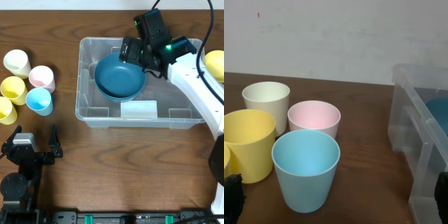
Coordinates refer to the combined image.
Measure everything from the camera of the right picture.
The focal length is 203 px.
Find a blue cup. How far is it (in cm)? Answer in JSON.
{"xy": [306, 168], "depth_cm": 28.9}
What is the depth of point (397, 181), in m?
0.309
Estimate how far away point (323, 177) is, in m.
0.218
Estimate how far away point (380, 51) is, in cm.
55.3
